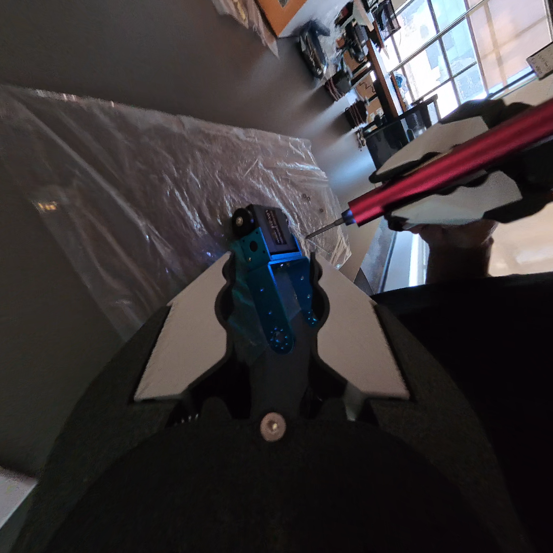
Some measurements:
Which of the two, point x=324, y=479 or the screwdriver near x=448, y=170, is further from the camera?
screwdriver near x=448, y=170
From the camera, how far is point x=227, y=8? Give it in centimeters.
24.4
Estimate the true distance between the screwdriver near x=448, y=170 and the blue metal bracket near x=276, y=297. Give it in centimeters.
12.9
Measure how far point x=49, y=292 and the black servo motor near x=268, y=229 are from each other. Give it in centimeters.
11.7
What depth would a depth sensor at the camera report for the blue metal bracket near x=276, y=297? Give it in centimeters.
14.9
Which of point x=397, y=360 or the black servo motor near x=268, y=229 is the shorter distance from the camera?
point x=397, y=360
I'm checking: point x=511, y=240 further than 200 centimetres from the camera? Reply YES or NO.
YES.
